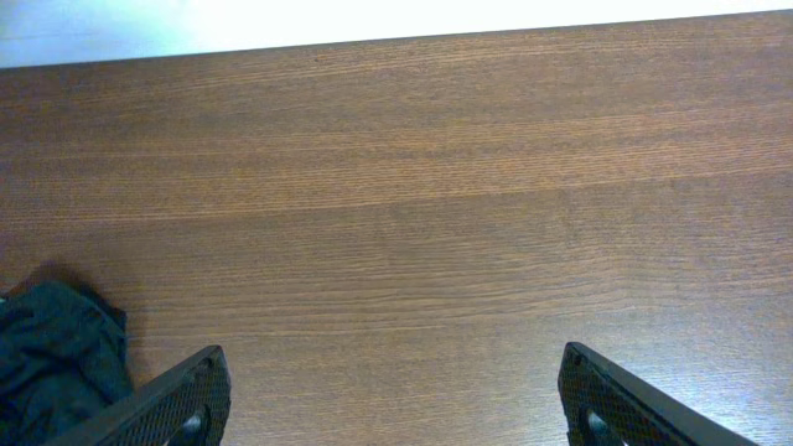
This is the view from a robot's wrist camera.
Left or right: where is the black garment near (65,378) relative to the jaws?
left
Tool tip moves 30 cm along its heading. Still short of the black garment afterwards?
No
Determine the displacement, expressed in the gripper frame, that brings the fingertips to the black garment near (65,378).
Left: 24.8 cm / down: 16.3 cm / forward: 14.5 cm
